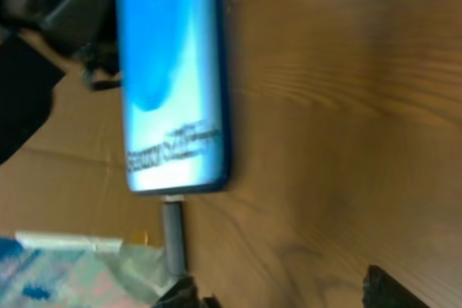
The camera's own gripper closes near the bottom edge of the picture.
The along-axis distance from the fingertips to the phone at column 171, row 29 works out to 36 millimeters.
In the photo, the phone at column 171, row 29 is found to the left of the gripper.
